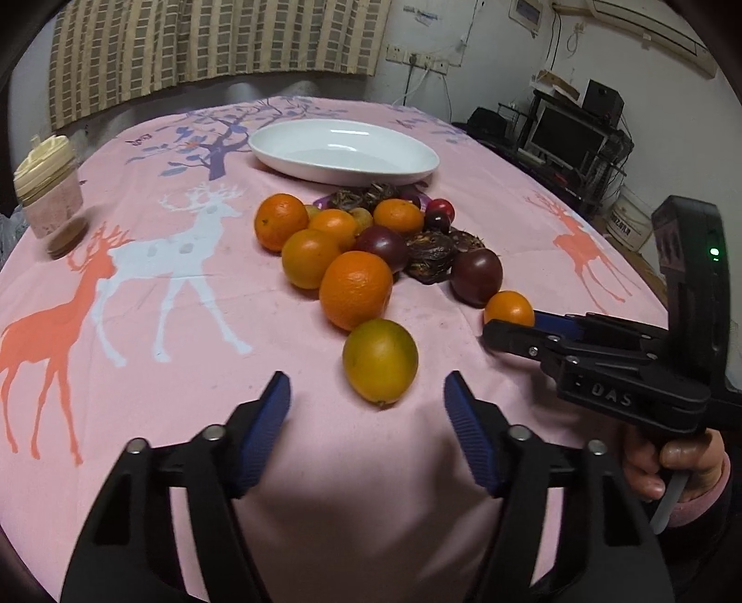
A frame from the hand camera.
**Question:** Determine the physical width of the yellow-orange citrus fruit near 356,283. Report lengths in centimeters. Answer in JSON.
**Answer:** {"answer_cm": 3.7}

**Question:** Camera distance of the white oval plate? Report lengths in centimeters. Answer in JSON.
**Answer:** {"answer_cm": 36.9}

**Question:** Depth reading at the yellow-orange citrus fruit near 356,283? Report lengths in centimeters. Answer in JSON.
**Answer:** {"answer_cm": 14.6}

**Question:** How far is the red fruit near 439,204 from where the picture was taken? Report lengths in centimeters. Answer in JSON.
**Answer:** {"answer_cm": 25.7}

